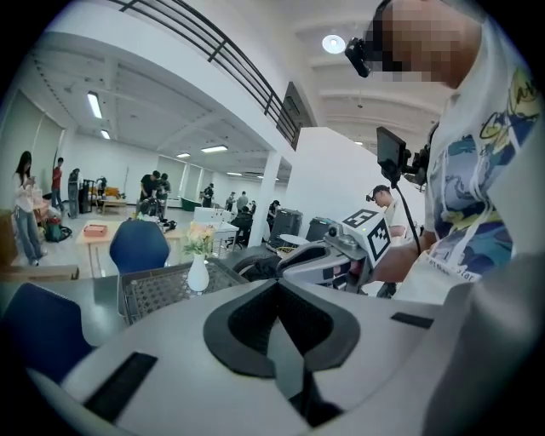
- pixel (196, 114) distance to camera: 2.0 m
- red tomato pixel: Red tomato not visible
